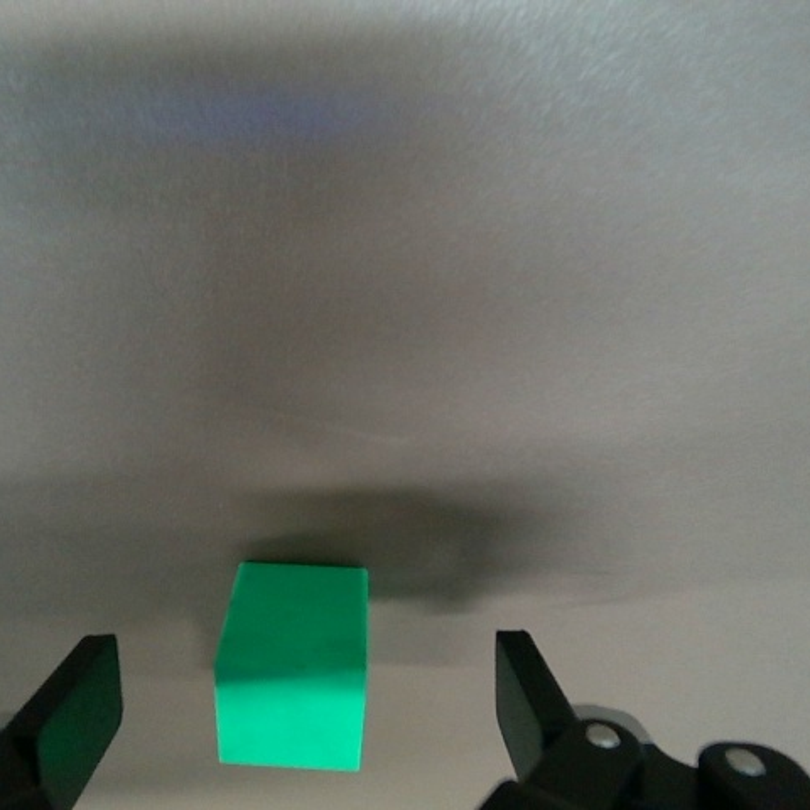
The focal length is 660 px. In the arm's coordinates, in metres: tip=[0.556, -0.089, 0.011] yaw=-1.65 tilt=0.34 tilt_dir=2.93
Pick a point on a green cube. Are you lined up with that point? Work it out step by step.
Green cube: at (292, 640)
Going straight down, the gripper lands at: (308, 645)
Error right in the picture ≈ -0.003 m
Error up in the picture ≈ 0.007 m
Picture right, in the arm's axes = (cos(yaw), sin(yaw)) = (cos(-1.65), sin(-1.65)) = (-0.079, -0.997)
Picture up, in the arm's axes = (-sin(yaw), cos(yaw)) = (0.997, -0.079)
Move = error right × picture right + error up × picture up = -0.003 × (-0.079, -0.997) + 0.007 × (0.997, -0.079) = (0.007, 0.002) m
New position = tip + move = (0.556, -0.089) + (0.007, 0.002) = (0.563, -0.087) m
Distance to move = √(0.007² + 0.002²) = 0.007 m
Lined up (within 0.02 m)? 0.007 < 0.02, so yes
